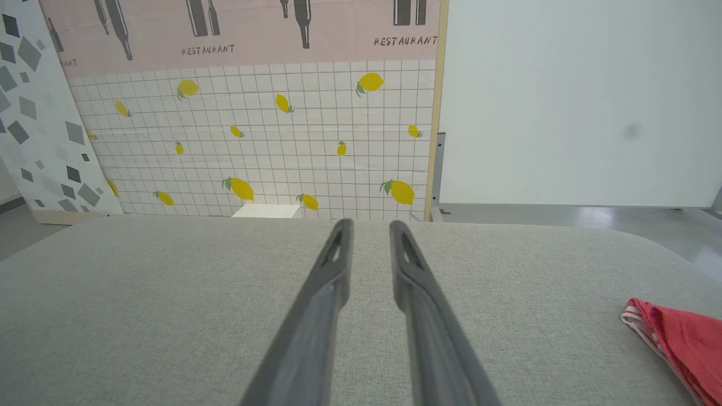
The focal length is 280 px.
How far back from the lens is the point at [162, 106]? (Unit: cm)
93.9 cm
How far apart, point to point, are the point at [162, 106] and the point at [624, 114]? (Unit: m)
1.589 m
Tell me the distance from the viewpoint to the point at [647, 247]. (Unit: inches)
15.7 in
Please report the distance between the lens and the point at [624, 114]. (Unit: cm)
92.7 cm
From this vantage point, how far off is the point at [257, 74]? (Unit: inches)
33.8 in
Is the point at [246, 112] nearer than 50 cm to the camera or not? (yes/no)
no
